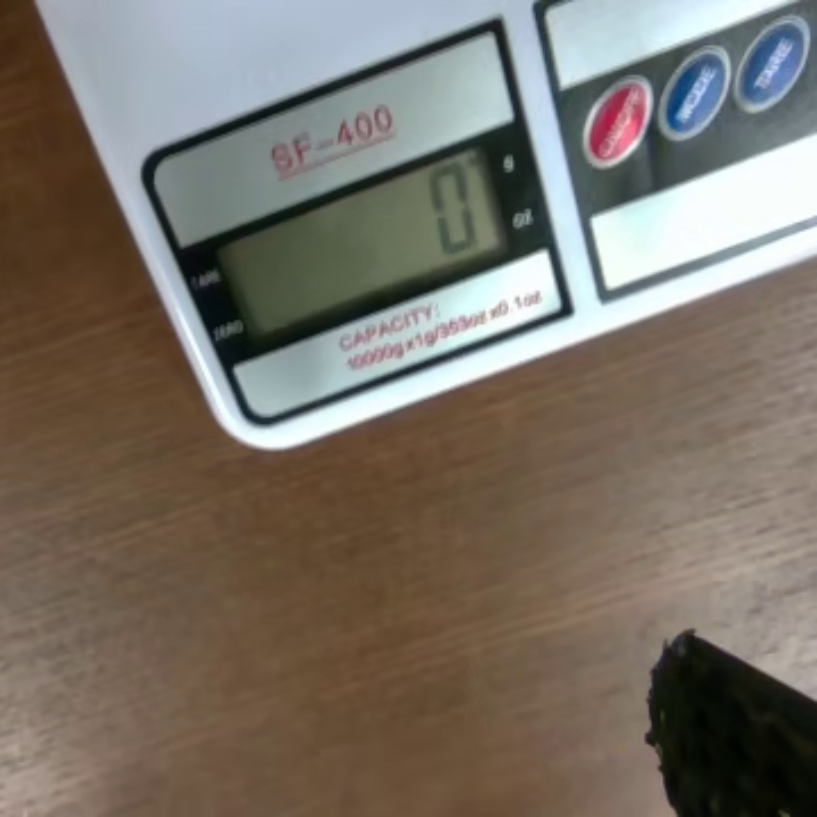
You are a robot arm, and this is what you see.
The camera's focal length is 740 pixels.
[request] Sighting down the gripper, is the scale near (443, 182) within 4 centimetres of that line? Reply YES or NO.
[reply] NO.
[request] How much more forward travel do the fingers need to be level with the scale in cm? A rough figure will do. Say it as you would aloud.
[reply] Seven centimetres.
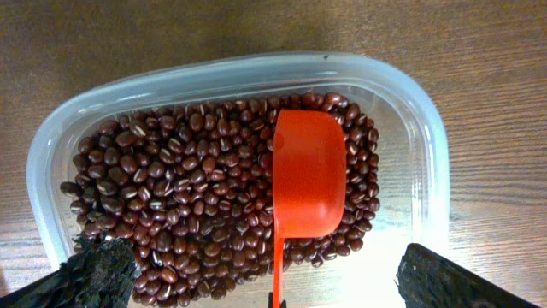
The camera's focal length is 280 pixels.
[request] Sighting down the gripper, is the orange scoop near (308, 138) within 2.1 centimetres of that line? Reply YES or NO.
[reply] NO.
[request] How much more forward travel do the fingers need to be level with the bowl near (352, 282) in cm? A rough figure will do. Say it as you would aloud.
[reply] Seven centimetres.
